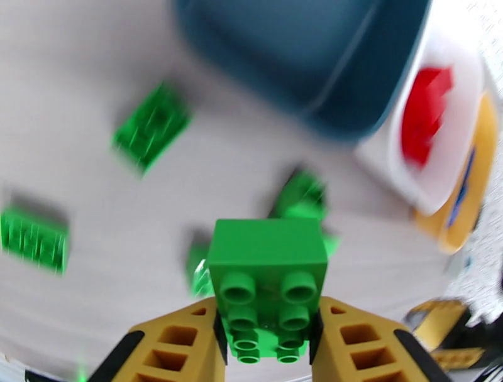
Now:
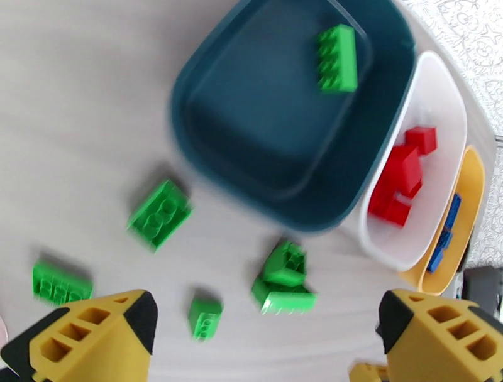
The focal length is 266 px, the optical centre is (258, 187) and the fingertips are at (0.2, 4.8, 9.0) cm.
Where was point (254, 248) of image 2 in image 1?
[265, 177]
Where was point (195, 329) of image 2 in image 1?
[194, 283]
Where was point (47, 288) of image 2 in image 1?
[16, 238]
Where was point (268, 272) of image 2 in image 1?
[282, 207]
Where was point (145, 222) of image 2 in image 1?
[132, 136]
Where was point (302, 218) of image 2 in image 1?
[331, 122]
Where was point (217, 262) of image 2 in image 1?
[220, 195]
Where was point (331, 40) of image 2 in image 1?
out of view
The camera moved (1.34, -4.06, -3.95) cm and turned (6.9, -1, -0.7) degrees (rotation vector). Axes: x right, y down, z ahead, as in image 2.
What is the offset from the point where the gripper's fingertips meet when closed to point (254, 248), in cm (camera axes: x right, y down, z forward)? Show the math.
In image 1: (265, 177)
Lens distortion: small
Corrected for the turn = (265, 177) rotated by (-6.9, 1, 0.7) degrees = (270, 209)
Disparity in y = 209 - 248 = -39 px
Pixels from centre = 209 - 187 = 22 px
Depth = (focal length · move down - pixels from centre · move ahead) / disparity = (266 · (-4.06) - 22 · (-3.95)) / (-39) = (-1079.96 - (-86.9)) / (-39) = -993.06 / (-39) = 25.5 cm
Right of the camera ≈ -0.4 cm
Down from the camera ≈ 6.0 cm
From the fingertips = (right, down, depth) - fingertips = (-0.4, 6.0, 25.5) - (0.2, 4.8, 9.0) = (-0.6, 1.2, 16.5) cm
Would the fingertips close on that exact spot? no
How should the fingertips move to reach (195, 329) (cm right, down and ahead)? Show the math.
In image 1: (194, 283)
Lens distortion: small
Corrected for the turn = (194, 283) rotated by (-6.9, 1, 0.7) degrees = (194, 320)
Disparity in y = 320 - 329 = -9 px, too small to triangulate
Estimated depth ≈ 21.4 cm
Right of the camera ≈ -5.9 cm
Down from the camera ≈ 13.3 cm
From the fingertips = (right, down, depth) - fingertips = (-5.9, 13.3, 21.4) - (0.2, 4.8, 9.0) = (-6.1, 8.5, 12.4) cm
Would the fingertips close on that exact spot? no
